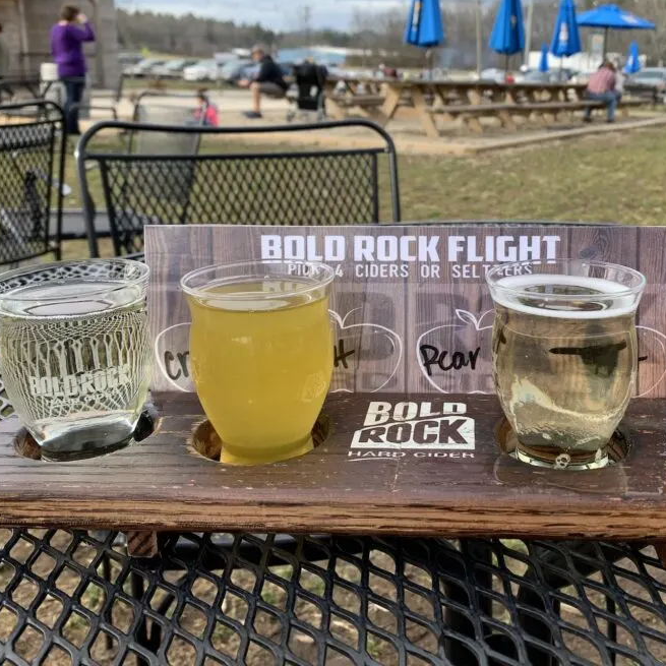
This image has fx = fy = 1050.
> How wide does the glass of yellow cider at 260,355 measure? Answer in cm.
6.2 centimetres.
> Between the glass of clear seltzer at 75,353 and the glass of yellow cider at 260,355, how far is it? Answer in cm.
8.8 centimetres.
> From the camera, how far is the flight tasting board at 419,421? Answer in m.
0.504 metres.
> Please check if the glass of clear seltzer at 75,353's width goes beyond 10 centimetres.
No.
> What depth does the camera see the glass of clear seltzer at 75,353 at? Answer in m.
0.468 metres.
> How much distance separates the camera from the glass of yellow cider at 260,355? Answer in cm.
44.8 centimetres.
